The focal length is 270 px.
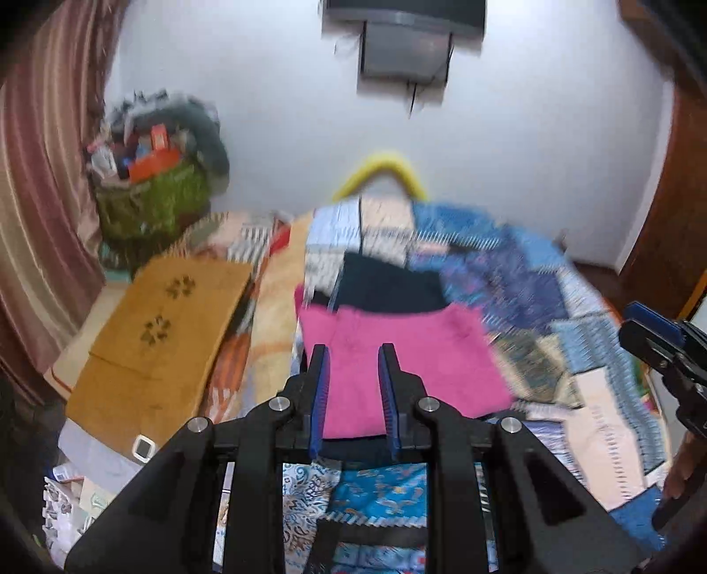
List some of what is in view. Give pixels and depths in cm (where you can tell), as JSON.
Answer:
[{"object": "dark garment", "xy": [389, 287], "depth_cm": 42.3}, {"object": "pink pants", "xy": [437, 358], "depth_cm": 32.3}, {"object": "yellow hoop", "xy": [378, 169]}, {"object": "patchwork bedspread", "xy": [552, 309], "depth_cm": 50.2}, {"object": "wooden lap table", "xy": [154, 335], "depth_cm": 43.7}]

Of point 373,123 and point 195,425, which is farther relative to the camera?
point 373,123

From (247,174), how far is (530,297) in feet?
4.697

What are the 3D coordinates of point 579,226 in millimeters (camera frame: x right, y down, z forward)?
(1567, -403, 1386)

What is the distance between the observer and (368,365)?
1.050 ft

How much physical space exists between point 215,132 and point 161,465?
148.6cm

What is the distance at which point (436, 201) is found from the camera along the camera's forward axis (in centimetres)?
140.2

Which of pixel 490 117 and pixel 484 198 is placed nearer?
pixel 490 117

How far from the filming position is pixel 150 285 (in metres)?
0.540

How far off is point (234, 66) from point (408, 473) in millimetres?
1631

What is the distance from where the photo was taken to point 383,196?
1.389 metres

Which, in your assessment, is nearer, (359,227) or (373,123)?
(359,227)

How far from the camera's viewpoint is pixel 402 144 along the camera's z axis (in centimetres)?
121.5

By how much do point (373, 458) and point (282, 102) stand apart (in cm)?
142.0

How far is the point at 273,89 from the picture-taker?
104.1cm

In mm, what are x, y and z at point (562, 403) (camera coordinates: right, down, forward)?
(353, 204, 329)

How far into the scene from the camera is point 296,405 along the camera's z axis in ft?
0.262

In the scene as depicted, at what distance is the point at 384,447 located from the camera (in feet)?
0.899
